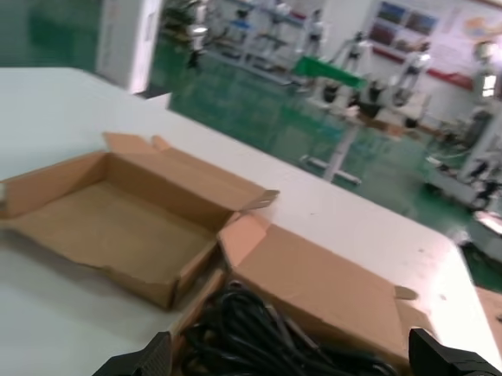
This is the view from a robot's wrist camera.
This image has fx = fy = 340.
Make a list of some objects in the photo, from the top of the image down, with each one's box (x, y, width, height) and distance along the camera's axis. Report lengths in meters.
humanoid robot: [299, 10, 28, 47]; 4.716 m
humanoid robot: [331, 31, 41, 42]; 4.470 m
humanoid robot: [391, 41, 40, 66]; 4.646 m
humanoid robot: [458, 41, 41, 108]; 2.667 m
green-topped stand: [293, 56, 73, 129]; 4.330 m
open cardboard box: [0, 134, 278, 174]; 0.517 m

